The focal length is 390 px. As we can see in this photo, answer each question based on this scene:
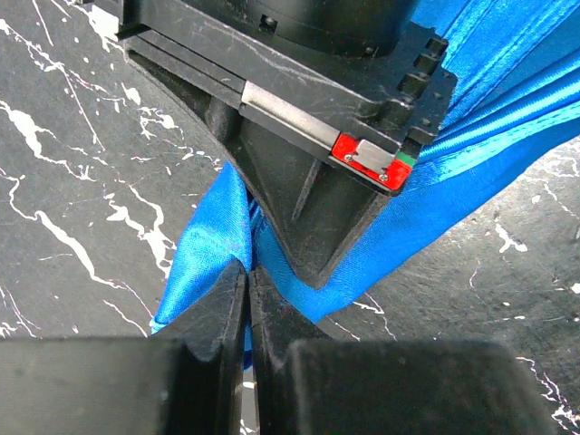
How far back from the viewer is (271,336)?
0.256 feet

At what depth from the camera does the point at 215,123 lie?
13.2cm

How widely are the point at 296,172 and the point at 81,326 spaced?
174 mm

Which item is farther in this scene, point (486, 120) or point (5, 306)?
point (5, 306)

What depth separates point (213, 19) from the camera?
0.308 feet

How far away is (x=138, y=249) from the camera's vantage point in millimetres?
206

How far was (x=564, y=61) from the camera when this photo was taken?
14.8cm

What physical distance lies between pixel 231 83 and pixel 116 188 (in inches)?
4.73

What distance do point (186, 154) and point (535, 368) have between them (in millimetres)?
190

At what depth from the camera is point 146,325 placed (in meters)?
0.215

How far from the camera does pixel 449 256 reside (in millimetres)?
181

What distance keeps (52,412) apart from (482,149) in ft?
0.530

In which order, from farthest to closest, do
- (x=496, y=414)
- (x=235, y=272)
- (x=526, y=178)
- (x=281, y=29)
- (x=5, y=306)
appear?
(x=5, y=306) → (x=526, y=178) → (x=235, y=272) → (x=281, y=29) → (x=496, y=414)

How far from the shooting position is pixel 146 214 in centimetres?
20.0

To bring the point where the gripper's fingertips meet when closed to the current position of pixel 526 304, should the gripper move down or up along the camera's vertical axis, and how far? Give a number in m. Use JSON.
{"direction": "down", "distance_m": 0.019}

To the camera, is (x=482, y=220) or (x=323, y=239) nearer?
(x=323, y=239)

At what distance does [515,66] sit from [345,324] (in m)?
0.130

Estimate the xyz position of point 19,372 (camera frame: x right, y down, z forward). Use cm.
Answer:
(-2.2, 1.3, 2.9)

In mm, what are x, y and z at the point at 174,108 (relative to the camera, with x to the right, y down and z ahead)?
(-56, -53, 185)

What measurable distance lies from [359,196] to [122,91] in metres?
0.133

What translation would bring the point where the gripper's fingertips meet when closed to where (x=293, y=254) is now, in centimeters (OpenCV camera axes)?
(1.8, -0.5, 0.8)

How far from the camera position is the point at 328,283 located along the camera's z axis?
0.177m

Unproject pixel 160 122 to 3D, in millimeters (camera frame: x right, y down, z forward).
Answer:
(-64, -47, 188)

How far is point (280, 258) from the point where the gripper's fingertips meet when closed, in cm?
1.9

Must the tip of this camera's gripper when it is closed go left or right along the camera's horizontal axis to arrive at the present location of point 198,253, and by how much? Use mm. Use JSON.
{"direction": "left", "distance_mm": 18}

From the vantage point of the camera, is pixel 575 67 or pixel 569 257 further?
pixel 569 257

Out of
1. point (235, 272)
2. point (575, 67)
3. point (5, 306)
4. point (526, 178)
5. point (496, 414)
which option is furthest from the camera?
point (5, 306)
